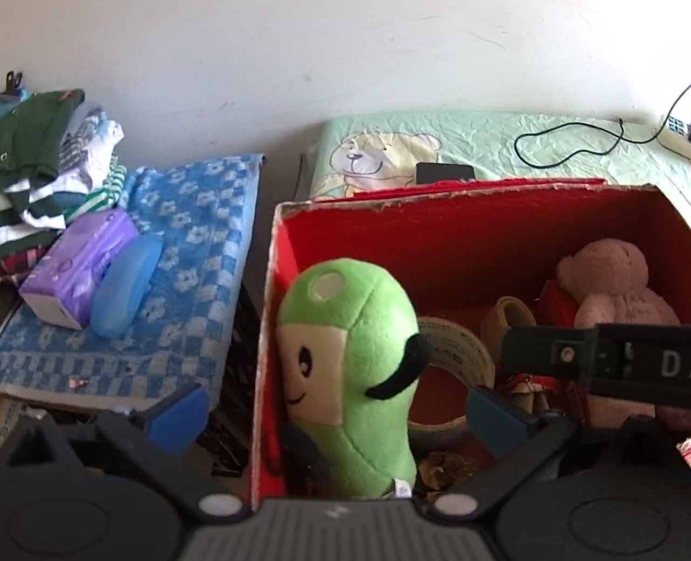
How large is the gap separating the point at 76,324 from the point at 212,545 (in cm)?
43.1

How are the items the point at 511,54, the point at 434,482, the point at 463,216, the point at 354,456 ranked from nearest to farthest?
1. the point at 354,456
2. the point at 434,482
3. the point at 463,216
4. the point at 511,54

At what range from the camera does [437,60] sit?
53.2cm

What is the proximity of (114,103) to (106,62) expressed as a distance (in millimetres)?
81

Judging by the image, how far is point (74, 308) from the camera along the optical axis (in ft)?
1.197

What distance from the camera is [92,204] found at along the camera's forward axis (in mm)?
474

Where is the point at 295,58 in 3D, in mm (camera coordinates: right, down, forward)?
(-74, -338, 540)

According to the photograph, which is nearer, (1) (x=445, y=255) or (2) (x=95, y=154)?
(1) (x=445, y=255)

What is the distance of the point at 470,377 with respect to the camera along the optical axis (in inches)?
10.15

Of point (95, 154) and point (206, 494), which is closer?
point (206, 494)

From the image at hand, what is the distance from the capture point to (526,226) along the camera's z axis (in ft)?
0.859

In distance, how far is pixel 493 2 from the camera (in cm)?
45.0

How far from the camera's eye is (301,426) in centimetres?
17.5

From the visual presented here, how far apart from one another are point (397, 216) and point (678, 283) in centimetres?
21.5

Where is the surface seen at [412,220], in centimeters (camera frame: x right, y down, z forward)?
(4.4, -3.9, 25.7)

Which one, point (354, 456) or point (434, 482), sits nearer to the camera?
point (354, 456)

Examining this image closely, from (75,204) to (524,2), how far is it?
704mm

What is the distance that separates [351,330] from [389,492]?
8.0 cm

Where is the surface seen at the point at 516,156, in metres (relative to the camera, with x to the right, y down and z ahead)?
(0.232, -0.169, 0.490)

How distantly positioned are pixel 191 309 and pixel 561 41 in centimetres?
64.7

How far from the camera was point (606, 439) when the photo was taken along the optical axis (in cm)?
7.1

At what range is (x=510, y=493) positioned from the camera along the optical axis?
0.207ft

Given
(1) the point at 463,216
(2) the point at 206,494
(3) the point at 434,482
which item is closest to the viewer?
(2) the point at 206,494
